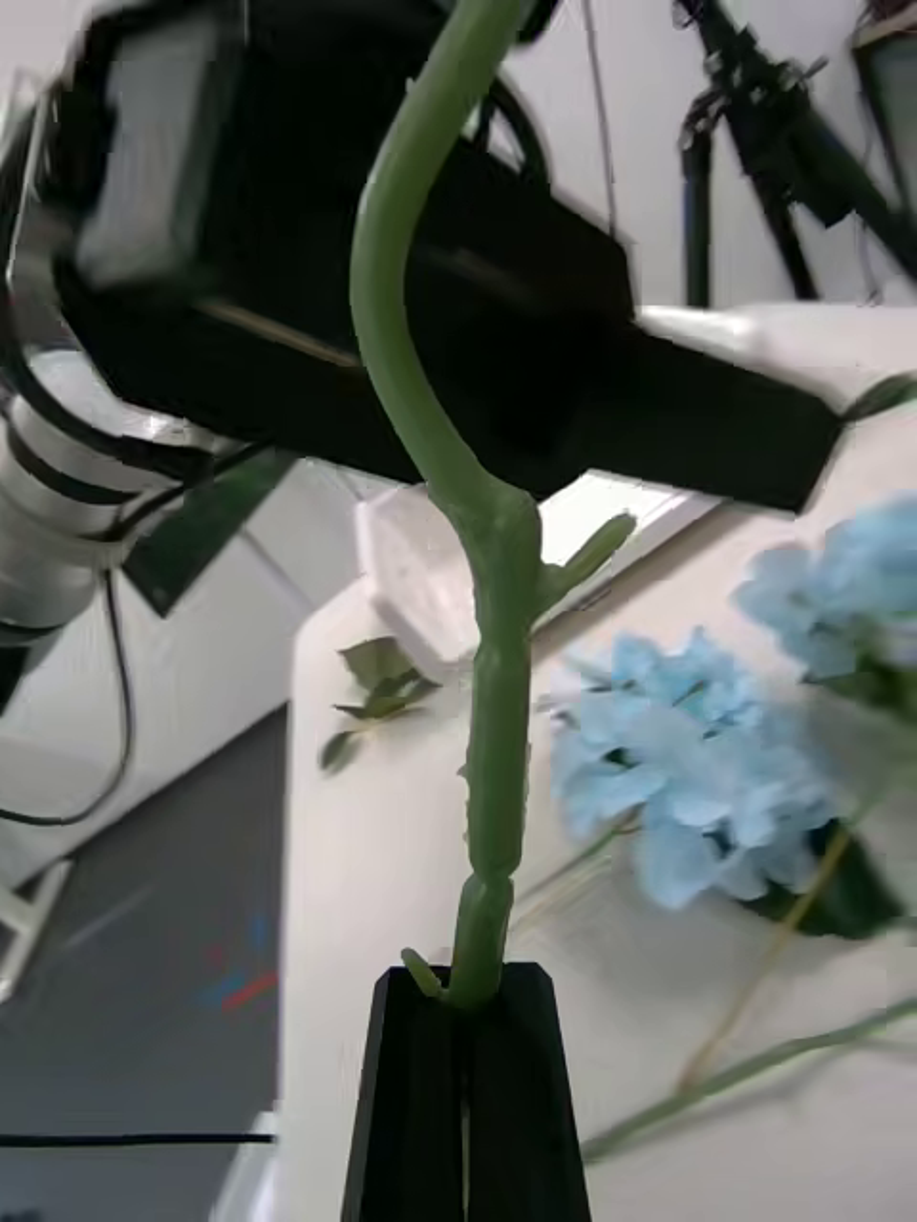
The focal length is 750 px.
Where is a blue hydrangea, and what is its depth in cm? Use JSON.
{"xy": [707, 778], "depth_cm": 32.5}
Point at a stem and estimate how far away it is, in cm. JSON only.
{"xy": [606, 1142], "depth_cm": 31.2}
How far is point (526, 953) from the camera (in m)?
0.405
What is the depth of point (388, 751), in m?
0.643
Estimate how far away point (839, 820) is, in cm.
34.9
